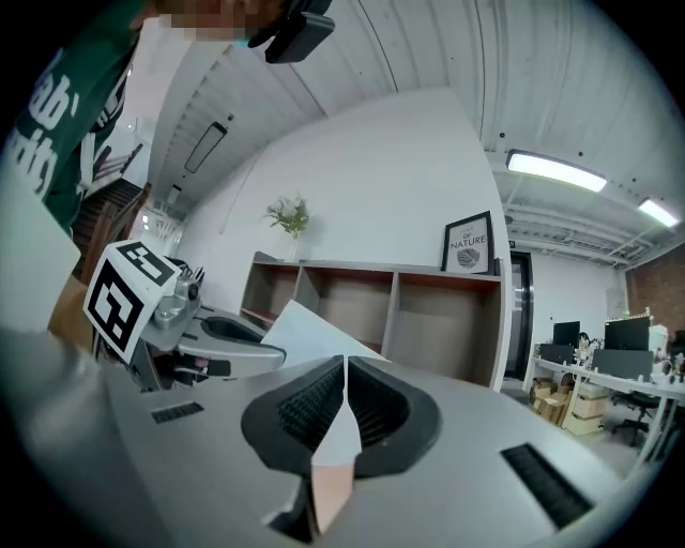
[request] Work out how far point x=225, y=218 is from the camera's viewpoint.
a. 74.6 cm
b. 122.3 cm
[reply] b
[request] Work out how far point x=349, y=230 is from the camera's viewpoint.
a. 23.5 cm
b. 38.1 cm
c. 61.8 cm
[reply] c
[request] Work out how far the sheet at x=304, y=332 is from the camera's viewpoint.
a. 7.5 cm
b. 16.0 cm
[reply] b
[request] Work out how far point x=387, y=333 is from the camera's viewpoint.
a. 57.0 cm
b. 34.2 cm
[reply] b
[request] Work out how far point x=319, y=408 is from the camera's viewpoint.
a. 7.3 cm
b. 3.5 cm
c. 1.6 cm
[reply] a
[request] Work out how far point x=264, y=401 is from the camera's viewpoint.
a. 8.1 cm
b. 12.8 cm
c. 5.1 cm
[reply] c
